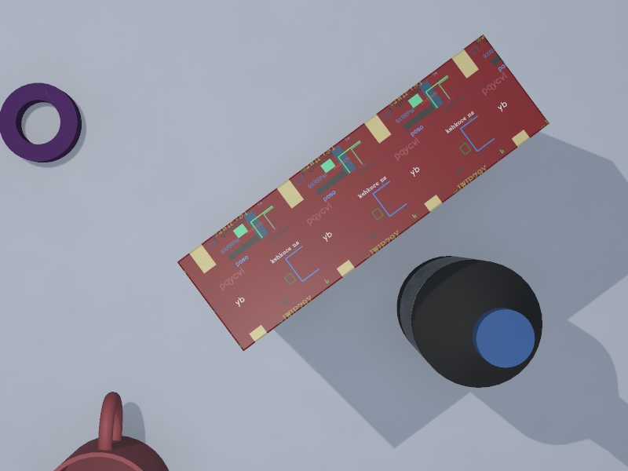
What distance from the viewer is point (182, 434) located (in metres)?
1.01

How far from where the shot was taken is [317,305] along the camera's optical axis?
1012 millimetres

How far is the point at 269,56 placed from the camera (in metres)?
1.01

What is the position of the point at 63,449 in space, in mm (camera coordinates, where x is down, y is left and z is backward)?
(156, 183, -1012)

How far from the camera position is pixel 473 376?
31.75 inches

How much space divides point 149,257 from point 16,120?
13.7 centimetres

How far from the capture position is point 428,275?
87.8 cm

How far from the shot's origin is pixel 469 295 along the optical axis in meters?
0.79

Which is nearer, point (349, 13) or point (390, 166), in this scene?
point (390, 166)

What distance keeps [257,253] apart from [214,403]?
307 mm

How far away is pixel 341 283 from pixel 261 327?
28.6 centimetres

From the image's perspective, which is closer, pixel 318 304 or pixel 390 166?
pixel 390 166

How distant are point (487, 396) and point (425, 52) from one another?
255 mm

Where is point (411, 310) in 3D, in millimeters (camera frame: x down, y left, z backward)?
(47, -61, -862)

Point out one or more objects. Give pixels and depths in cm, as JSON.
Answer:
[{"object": "bottle", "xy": [470, 319], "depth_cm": 75.2}]

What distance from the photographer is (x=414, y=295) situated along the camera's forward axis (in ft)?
2.88

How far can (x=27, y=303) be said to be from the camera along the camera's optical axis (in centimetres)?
101.2
